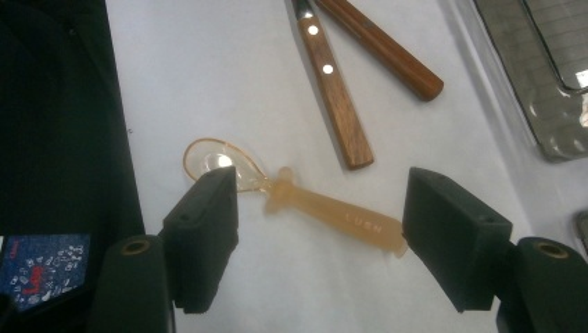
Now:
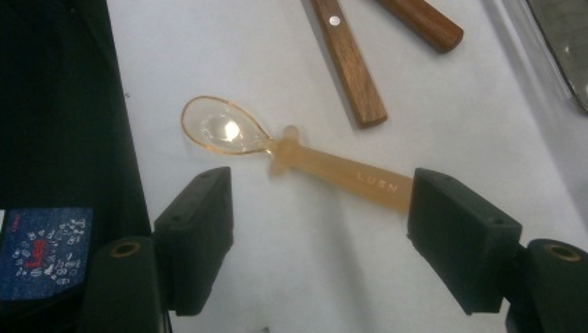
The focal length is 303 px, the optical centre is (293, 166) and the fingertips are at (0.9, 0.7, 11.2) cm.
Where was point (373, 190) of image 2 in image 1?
[359, 230]
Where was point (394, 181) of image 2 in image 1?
[379, 222]
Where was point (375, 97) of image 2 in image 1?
[363, 142]
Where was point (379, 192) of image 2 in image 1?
[365, 232]
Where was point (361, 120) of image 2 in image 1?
[350, 162]
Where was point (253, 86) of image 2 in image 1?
[251, 128]
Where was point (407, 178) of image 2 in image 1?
[390, 218]
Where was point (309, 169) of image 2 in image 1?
[302, 209]
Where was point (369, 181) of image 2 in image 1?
[356, 222]
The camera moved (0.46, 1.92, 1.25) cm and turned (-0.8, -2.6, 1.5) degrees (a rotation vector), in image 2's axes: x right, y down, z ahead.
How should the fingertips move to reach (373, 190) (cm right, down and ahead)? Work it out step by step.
Same point in image 1: (359, 230)
Lens distortion: small
With the camera's turn undone = (359, 230) rotated by (0.8, 2.6, -1.5) degrees = (375, 224)
Disparity in y = 224 - 190 = 34 px
Pixels from centre = 224 - 166 = 58 px
Depth = (focal length * move down - pixels from centre * move ahead) / disparity = (303 * 1.92 - 58 * 1.25) / 34 = (581.76 - 72.5) / 34 = 509.26 / 34 = 15.0 cm
Right of the camera = (x - centre x) * depth / focal length = (373 - 293) * 15.0 / 303 = 4.0 cm
Down from the camera = (y - centre y) * depth / focal length = (190 - 166) * 15.0 / 303 = 1.2 cm
Offset = (right, down, depth) - fingertips = (4.0, 1.2, 15.0) - (0.9, 0.7, 11.2) = (3.1, 0.5, 3.8) cm
If I closed now, would that point be between the fingertips? no
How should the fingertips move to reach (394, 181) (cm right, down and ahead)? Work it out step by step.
Same point in image 1: (379, 222)
Lens distortion: small
With the camera's turn undone = (379, 222) rotated by (0.8, 2.6, -1.5) degrees = (395, 216)
Disparity in y = 216 - 181 = 35 px
Pixels from centre = 216 - 166 = 50 px
Depth = (focal length * move down - pixels from centre * move ahead) / disparity = (303 * 1.92 - 50 * 1.25) / 35 = (581.76 - 62.5) / 35 = 519.26 / 35 = 14.8 cm
Right of the camera = (x - centre x) * depth / focal length = (394 - 293) * 14.8 / 303 = 4.9 cm
Down from the camera = (y - centre y) * depth / focal length = (181 - 166) * 14.8 / 303 = 0.7 cm
Offset = (right, down, depth) - fingertips = (4.9, 0.7, 14.8) - (0.9, 0.7, 11.2) = (4.0, 0.0, 3.6) cm
If I closed now, would that point be between the fingertips? no
